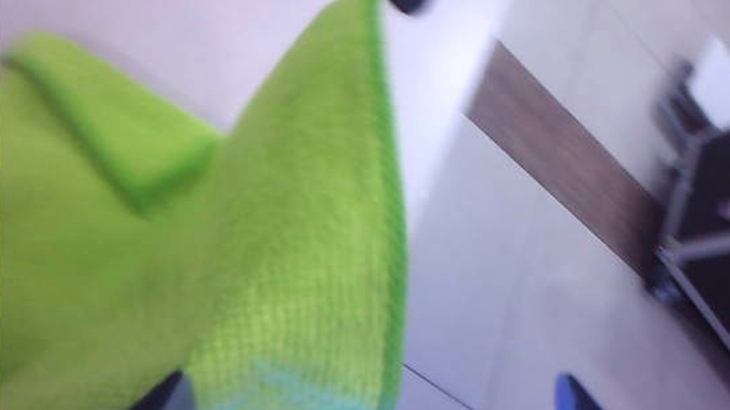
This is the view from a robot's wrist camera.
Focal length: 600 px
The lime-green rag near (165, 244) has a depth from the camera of twenty centimetres.
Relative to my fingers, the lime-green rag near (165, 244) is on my left.
